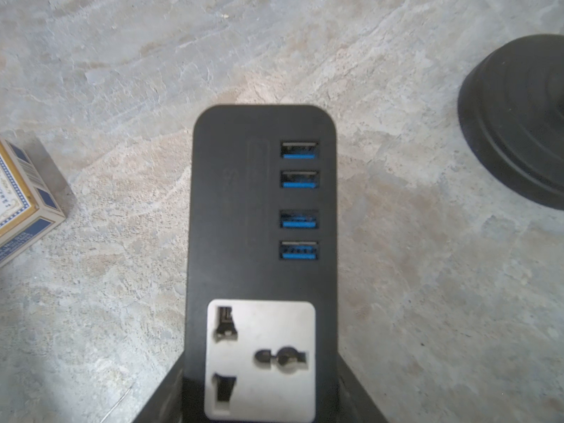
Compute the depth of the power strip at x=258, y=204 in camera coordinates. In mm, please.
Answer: 73 millimeters.
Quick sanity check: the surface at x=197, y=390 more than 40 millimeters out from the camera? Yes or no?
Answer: Yes.
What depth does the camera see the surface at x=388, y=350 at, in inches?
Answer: 5.0 inches.
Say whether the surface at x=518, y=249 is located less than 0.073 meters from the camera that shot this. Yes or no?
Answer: No.
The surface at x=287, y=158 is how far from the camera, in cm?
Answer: 7.6 centimeters.
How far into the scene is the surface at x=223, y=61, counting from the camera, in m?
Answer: 0.180 meters.
